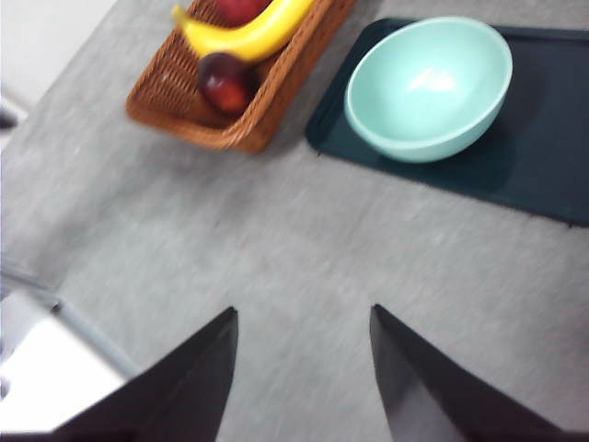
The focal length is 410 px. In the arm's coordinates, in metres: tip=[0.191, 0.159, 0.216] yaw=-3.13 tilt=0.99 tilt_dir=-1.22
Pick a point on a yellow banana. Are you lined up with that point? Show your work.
Yellow banana: at (253, 32)
Going straight down, the gripper lands at: (437, 402)
Offset right in the picture ≈ -0.121 m
Offset up in the picture ≈ 0.361 m
Picture right, in the arm's axes = (cos(yaw), sin(yaw)) = (cos(-3.13), sin(-3.13)) = (-1.000, -0.012)
Picture up, in the arm's axes = (-sin(yaw), cos(yaw)) = (0.012, -1.000)
Move = offset right * picture right + offset up * picture up = -0.121 * (-1.000, -0.012) + 0.361 * (0.012, -1.000) = (0.125, -0.360) m
New position = tip + move = (0.191, 0.159) + (0.125, -0.360) = (0.316, -0.201) m
Distance to move = sqrt(0.125^2 + (-0.360)^2) = 0.381 m
Lined up (within 0.02 m)? 0.381 >= 0.02, so no
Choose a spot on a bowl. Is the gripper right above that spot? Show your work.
Bowl: at (428, 87)
Going straight down, the gripper lands at: (437, 402)
Offset right in the picture ≈ 0.037 m (measured in the arm's xy plane; from this camera angle, the point appears left of the landing spot)
Offset up in the picture ≈ 0.255 m
Picture right, in the arm's axes = (cos(yaw), sin(yaw)) = (cos(-3.13), sin(-3.13)) = (-1.000, -0.012)
Picture up, in the arm's axes = (-sin(yaw), cos(yaw)) = (0.012, -1.000)
Move = offset right * picture right + offset up * picture up = 0.037 * (-1.000, -0.012) + 0.255 * (0.012, -1.000) = (-0.034, -0.255) m
New position = tip + move = (0.191, 0.159) + (-0.034, -0.255) = (0.157, -0.096) m
Distance to move = sqrt((-0.034)^2 + (-0.255)^2) = 0.257 m
Lined up (within 0.02 m)? 0.257 >= 0.02, so no
